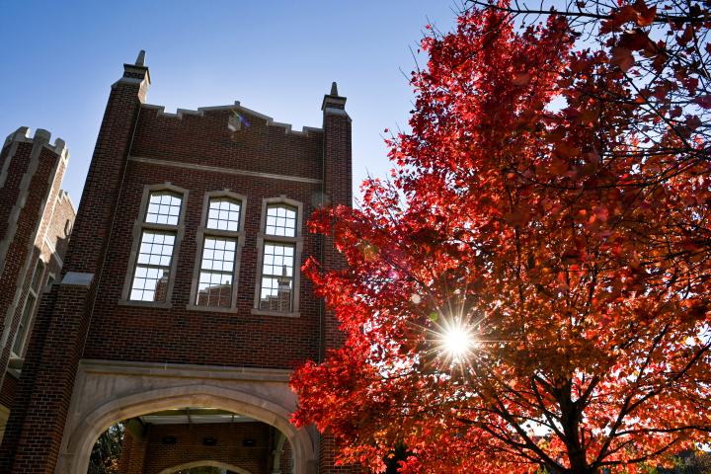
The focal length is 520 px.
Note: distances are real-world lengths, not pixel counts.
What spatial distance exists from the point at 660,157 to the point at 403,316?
11.2ft

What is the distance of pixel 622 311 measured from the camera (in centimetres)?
566

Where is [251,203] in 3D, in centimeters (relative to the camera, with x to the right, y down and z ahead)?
(-273, -87, 1353)

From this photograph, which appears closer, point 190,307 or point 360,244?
point 360,244

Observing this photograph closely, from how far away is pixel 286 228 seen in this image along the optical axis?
44.4 ft

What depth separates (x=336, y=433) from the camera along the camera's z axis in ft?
21.7

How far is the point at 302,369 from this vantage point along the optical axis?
751cm

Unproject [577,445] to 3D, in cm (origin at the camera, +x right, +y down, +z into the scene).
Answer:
(248, 234, 579)

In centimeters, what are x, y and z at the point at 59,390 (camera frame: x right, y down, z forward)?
(-573, 297, 1000)

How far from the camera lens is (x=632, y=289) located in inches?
168

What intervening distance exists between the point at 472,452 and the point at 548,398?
59.2 inches

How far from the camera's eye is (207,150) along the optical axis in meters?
14.0

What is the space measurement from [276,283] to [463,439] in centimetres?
663

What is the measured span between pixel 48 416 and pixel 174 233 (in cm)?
478

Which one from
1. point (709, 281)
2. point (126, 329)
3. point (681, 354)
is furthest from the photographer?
point (126, 329)

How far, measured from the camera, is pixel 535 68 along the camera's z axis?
6344 millimetres

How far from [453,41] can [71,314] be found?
9097 millimetres

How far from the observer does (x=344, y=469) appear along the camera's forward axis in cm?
1048

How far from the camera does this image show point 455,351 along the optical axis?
6164 millimetres

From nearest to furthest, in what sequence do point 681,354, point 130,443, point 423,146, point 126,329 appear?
point 681,354 < point 423,146 < point 126,329 < point 130,443

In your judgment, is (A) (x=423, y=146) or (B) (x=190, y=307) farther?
(B) (x=190, y=307)

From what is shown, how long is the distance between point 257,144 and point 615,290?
37.7 ft
